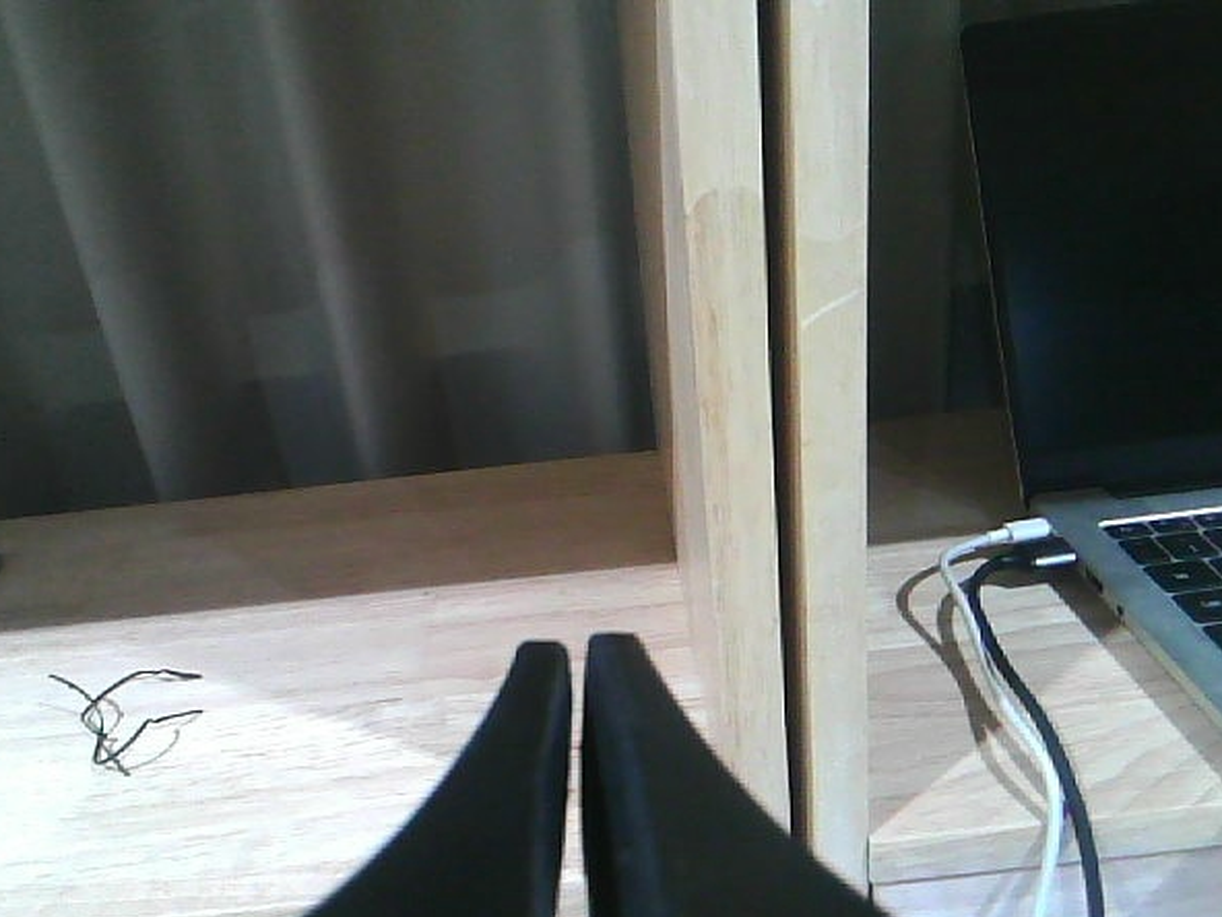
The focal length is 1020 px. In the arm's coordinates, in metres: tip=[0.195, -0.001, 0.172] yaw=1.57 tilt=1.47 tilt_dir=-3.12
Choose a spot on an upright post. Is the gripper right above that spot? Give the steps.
Upright post: at (723, 372)
Going straight down, the gripper lands: below the picture
Gap right in the picture ~ 0.034 m
Gap up in the picture ~ 0.134 m
Picture right, in the arm's axes = (cos(yaw), sin(yaw)) = (cos(1.57), sin(1.57)) = (0.001, 1.000)
Picture up, in the arm's axes = (-sin(yaw), cos(yaw)) = (-1.000, 0.001)
Move = gap right * picture right + gap up * picture up = 0.034 * (0.001, 1.000) + 0.134 * (-1.000, 0.001) = (-0.134, 0.034) m
Goal = tip + move = (0.195, -0.001) + (-0.134, 0.034) = (0.061, 0.033) m
Length of the move = sqrt((-0.134)**2 + 0.034**2) = 0.138 m
Lined up (within 0.02 m)? 0.138 >= 0.02, so no
